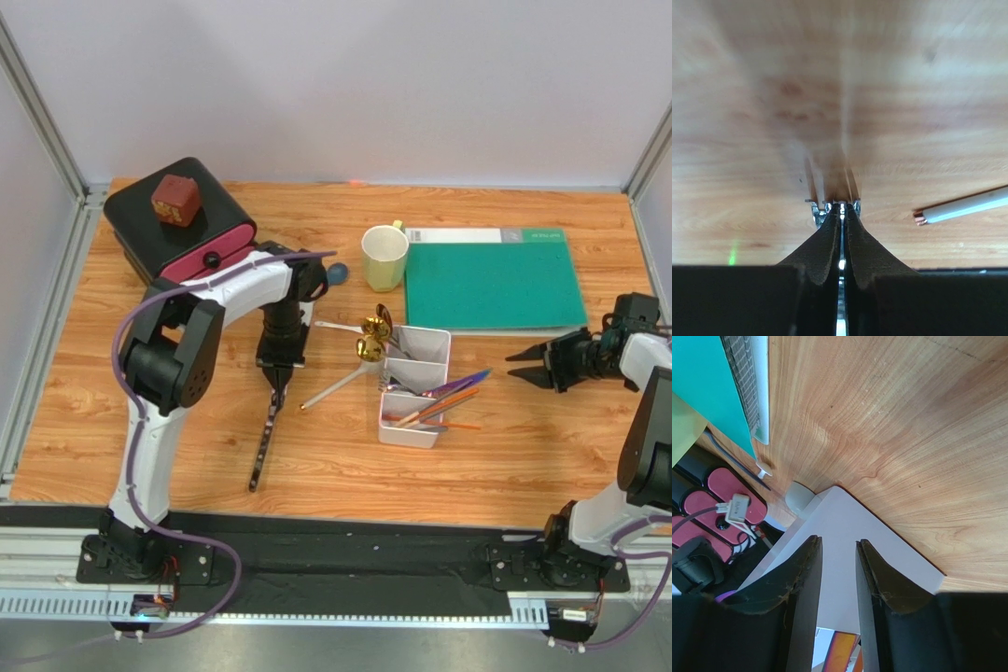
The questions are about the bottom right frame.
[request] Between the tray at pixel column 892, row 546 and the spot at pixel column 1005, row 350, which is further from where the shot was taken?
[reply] The tray at pixel column 892, row 546
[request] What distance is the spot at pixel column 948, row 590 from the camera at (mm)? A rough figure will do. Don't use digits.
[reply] Three hundred thirty-four millimetres
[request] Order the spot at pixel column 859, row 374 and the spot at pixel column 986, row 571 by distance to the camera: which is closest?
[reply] The spot at pixel column 859, row 374
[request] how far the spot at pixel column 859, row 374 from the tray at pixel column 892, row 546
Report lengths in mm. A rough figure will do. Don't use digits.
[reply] One hundred seventy-nine millimetres
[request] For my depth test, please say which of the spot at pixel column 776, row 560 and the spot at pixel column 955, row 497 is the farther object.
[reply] The spot at pixel column 776, row 560
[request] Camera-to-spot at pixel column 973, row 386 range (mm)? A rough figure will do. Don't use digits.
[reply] One hundred millimetres
